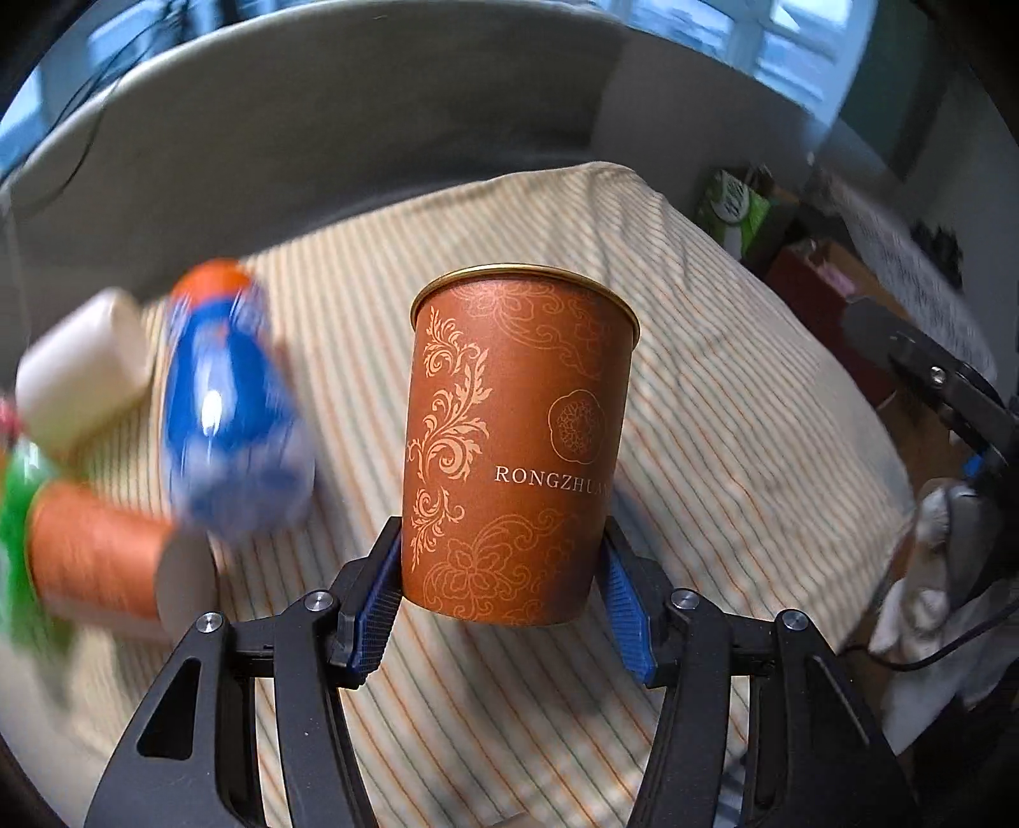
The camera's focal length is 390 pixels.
* **nearer to lens (the blue bottle at 230,408 / the grey headboard at 287,153):** blue bottle
* **width across the orange-brown paper cup at 516,440 (inches):** 2.2
* **farther of the striped bed cover at 733,446 and the orange-brown paper cup at 516,440:** striped bed cover
* **the striped bed cover at 733,446 ↔ the grey headboard at 287,153 distance (inches):** 15.3
